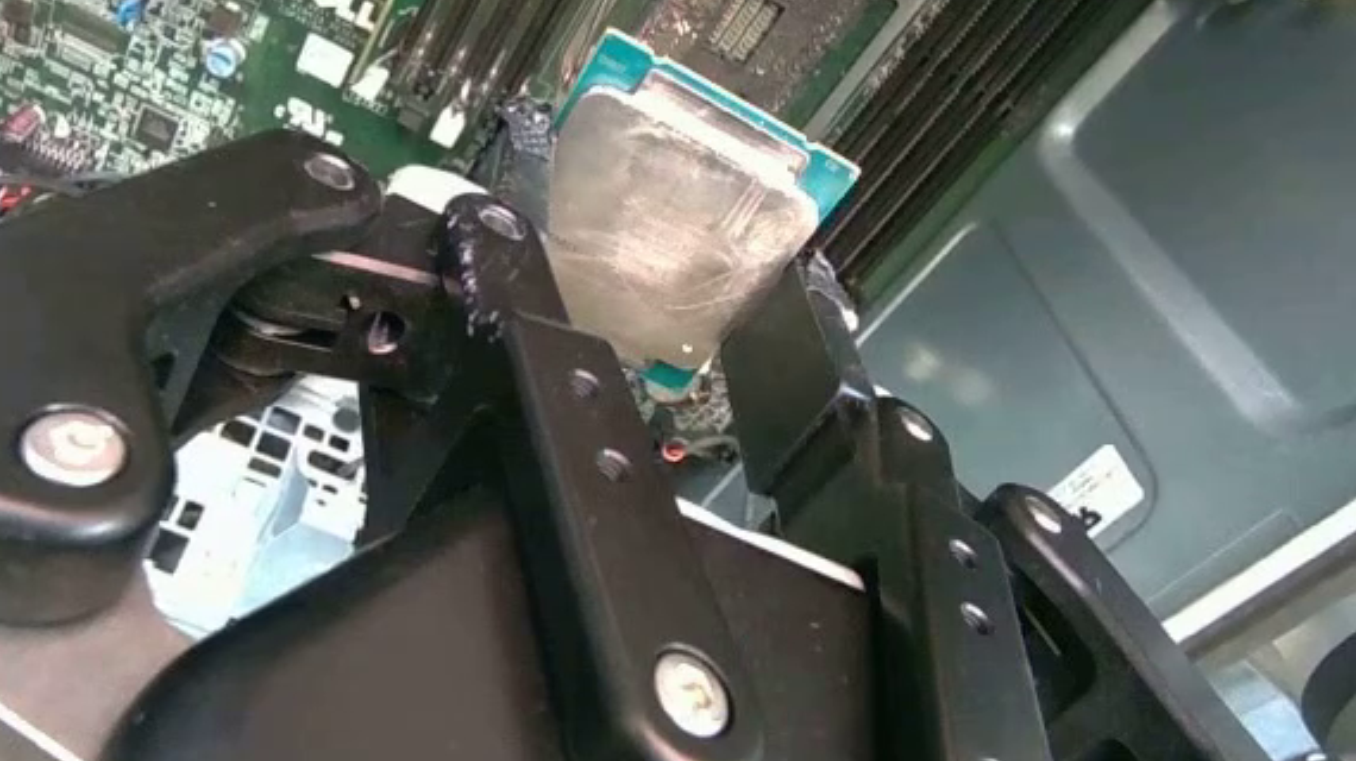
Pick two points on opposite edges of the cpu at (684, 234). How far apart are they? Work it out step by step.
Actual span ≈ 4.0 cm
Edge pixels: (552, 155), (767, 284)
Apparent span = √((767 - 552)² + (284 - 155)²) = 251 px
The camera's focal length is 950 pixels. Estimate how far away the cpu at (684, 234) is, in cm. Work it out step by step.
Depth = focal length × actual span / apparent span = 950 × 4.0 / 251 = 15.1 cm
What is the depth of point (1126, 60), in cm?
25.7
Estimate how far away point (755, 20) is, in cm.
25.3
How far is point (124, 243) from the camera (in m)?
0.08
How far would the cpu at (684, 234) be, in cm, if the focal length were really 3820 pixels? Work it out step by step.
Depth = focal length × actual span / apparent span = 3820 × 4.0 / 251 = 60.9 cm
